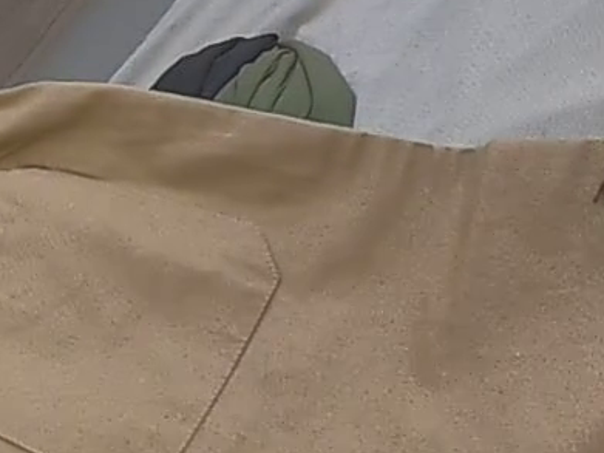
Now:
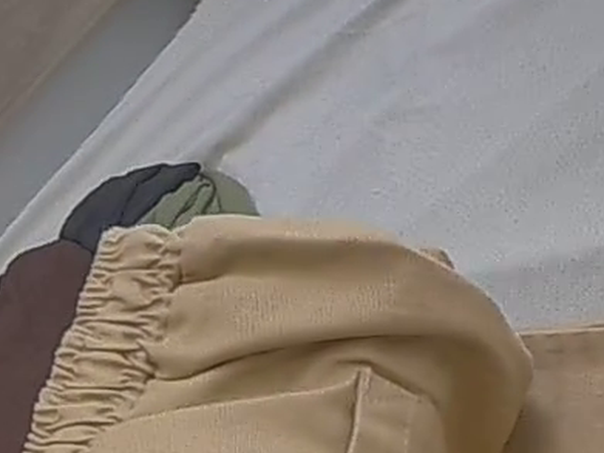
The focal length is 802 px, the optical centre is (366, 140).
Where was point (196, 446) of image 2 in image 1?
moved
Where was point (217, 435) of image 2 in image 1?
moved
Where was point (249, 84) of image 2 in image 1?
out of view
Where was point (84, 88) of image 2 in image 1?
out of view
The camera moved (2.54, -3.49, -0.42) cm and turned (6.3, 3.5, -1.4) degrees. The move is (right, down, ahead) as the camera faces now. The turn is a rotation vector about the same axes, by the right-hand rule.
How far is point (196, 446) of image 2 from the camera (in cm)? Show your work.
Same point in image 1: it moved, so can't triangulate
Depth by eye ≈ 17.7 cm
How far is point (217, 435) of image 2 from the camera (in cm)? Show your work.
Same point in image 1: it moved, so can't triangulate
Depth by eye ≈ 17.9 cm
